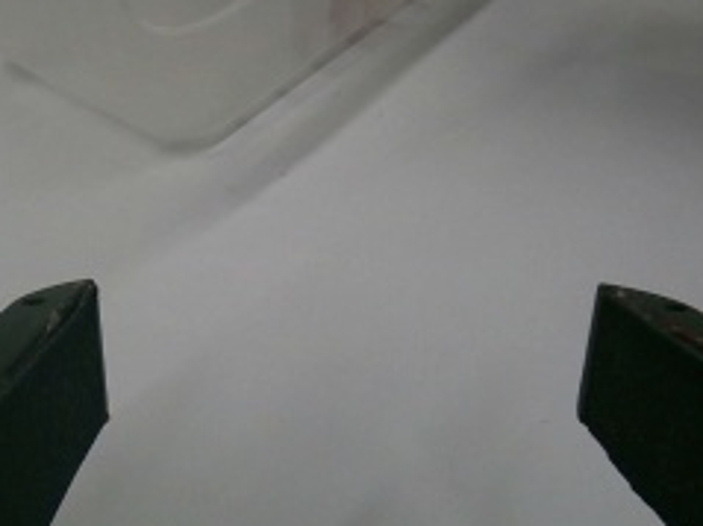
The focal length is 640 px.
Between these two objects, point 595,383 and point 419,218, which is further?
point 419,218

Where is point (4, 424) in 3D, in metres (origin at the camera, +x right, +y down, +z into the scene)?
(-0.038, 0.018, 0.066)

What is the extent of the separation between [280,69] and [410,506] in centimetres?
17.3

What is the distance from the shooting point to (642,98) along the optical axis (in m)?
0.27

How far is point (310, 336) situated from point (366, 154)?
8.5cm

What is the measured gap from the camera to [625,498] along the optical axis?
0.16 m

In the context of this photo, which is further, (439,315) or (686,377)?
(439,315)

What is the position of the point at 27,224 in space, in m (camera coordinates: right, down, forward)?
(-0.111, -0.013, 0.208)

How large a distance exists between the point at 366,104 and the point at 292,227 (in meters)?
0.07

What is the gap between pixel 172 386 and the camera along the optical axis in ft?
0.55

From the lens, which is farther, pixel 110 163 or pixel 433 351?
pixel 110 163

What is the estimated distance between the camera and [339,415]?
0.545 feet

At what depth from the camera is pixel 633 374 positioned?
9.1 centimetres

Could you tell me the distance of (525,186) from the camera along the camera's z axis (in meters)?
0.23

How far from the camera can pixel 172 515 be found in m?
0.14

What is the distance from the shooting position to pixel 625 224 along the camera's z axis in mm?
220

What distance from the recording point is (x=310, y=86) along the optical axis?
10.54 inches

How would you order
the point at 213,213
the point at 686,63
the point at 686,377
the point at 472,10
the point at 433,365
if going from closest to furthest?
the point at 686,377, the point at 433,365, the point at 213,213, the point at 686,63, the point at 472,10

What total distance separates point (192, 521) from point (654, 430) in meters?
0.10

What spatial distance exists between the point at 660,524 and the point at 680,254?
9.2 cm

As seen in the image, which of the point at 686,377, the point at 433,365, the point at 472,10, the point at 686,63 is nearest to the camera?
the point at 686,377

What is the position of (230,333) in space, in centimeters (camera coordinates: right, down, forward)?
(-3.5, 2.0, 18.2)

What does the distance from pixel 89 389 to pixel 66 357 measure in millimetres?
11
